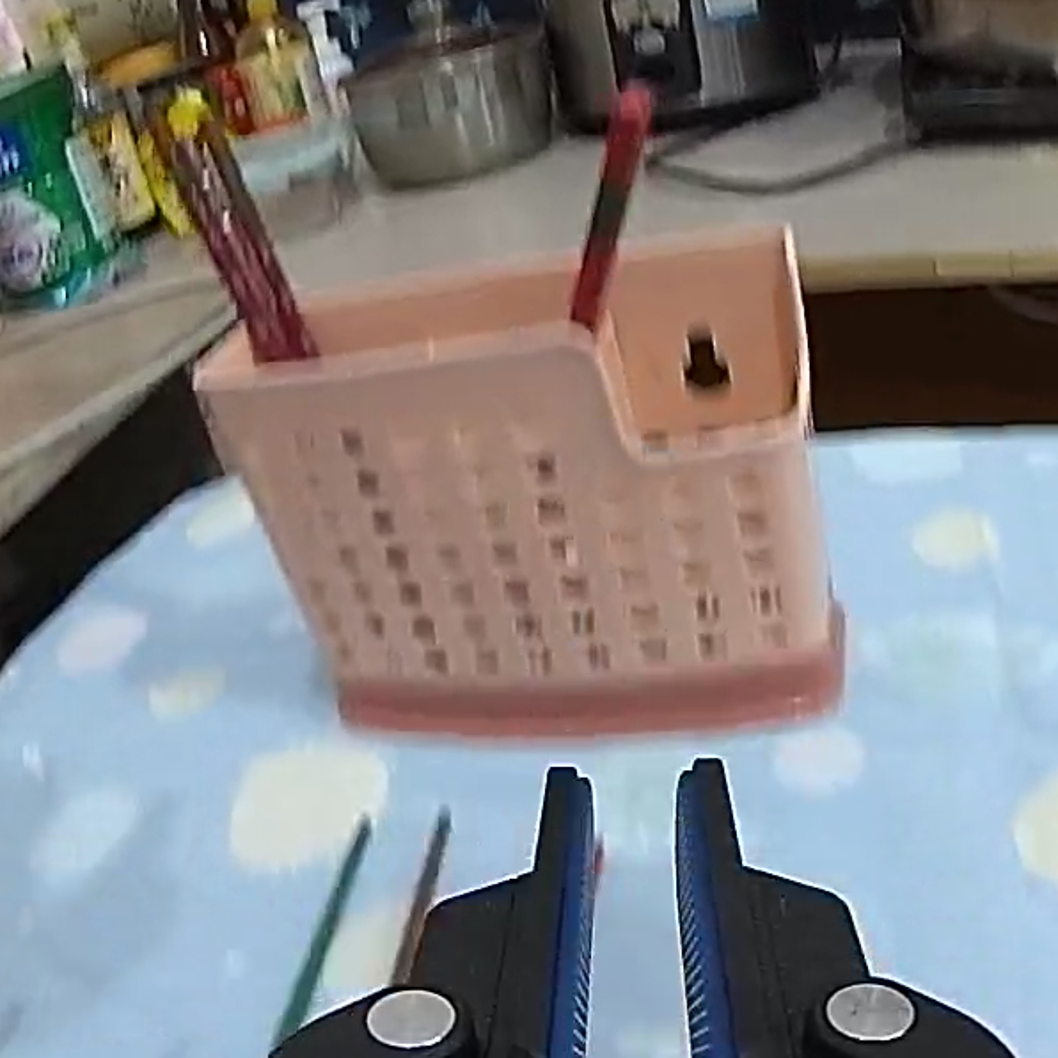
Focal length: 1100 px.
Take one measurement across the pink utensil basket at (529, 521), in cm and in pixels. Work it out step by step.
True size ≈ 15.8 cm
Opposite edges: (489, 268), (548, 735)
Size in the image = √((548 − 489)² + (735 − 268)²) = 471 px
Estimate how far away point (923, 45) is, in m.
0.795
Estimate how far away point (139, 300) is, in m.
0.720
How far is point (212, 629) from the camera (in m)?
0.473
